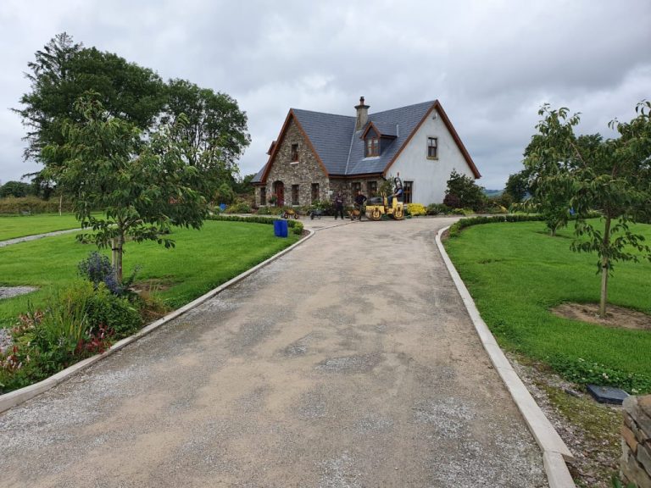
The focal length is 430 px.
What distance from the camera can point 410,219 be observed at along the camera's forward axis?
2973 centimetres

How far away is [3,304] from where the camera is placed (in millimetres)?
9977

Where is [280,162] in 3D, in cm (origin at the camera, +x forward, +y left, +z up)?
(3819, 395, 727)

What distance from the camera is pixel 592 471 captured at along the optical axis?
3.93 m

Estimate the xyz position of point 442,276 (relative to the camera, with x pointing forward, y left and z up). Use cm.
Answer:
(1207, -330, -92)

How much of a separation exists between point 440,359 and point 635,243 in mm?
4992

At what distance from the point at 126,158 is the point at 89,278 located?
275 centimetres

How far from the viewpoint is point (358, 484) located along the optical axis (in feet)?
12.4

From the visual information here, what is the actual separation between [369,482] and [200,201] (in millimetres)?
7349

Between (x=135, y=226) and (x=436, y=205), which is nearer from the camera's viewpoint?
(x=135, y=226)

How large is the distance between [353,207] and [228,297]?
66.0 feet

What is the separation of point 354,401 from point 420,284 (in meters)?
6.38

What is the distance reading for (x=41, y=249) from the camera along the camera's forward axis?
18484mm

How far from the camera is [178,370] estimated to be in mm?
6273

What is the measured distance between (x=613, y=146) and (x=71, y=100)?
5550 centimetres

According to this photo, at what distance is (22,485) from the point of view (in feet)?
12.5

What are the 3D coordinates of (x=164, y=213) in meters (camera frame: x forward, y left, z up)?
(9.44, 3.55, 0.68)

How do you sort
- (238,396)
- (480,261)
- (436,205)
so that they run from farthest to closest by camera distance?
(436,205) → (480,261) → (238,396)

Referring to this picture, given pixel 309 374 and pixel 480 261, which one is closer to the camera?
pixel 309 374

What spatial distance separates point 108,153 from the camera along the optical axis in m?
9.16

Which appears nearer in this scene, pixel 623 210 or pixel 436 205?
pixel 623 210

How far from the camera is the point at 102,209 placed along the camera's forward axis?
916 cm

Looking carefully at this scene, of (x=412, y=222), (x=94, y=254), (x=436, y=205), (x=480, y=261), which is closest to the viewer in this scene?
(x=94, y=254)
